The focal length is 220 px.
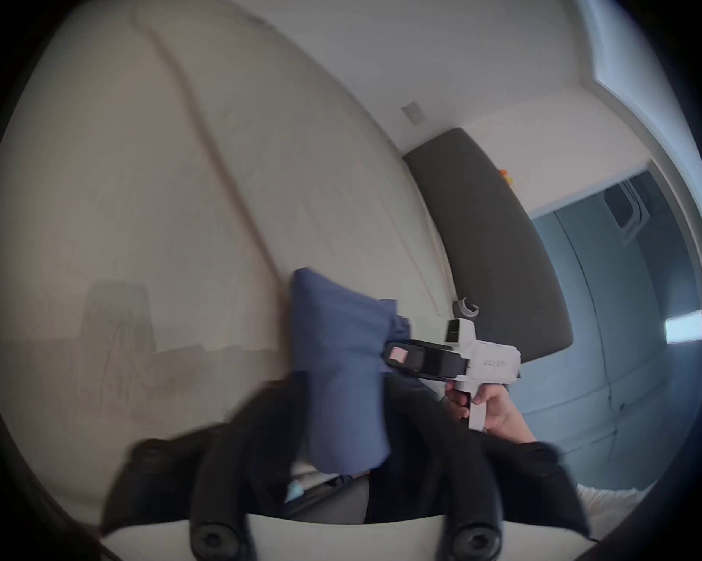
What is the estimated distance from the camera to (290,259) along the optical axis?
0.20m

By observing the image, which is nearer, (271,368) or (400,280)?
(271,368)

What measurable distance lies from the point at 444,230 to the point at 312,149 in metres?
0.95

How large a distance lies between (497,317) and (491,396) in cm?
68.7

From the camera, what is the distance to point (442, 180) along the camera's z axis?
44.83 inches

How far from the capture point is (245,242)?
0.16 metres

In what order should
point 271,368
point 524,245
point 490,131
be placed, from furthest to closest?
point 490,131, point 524,245, point 271,368

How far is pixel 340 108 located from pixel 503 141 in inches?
44.68

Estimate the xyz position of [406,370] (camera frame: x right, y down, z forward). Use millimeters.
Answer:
(75, 121, 270)

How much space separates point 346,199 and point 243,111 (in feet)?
0.68

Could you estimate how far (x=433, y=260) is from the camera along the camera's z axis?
2.414ft

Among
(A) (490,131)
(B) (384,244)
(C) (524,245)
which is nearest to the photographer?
(B) (384,244)

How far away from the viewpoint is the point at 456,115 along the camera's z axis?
1.08m

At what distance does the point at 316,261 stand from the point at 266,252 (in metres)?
0.06

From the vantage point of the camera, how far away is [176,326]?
0.10 m

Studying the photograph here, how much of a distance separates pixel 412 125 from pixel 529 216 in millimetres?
939

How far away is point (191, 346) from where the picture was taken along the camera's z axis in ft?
0.34

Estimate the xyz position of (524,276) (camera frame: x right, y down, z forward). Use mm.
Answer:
(773, -18, 766)

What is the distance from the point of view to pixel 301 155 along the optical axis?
27.6 centimetres

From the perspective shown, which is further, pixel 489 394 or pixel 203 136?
pixel 489 394

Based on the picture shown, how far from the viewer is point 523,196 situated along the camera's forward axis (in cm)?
86.4

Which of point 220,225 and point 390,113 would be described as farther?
point 390,113

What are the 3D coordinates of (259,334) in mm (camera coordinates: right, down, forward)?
(-67, 40, 145)
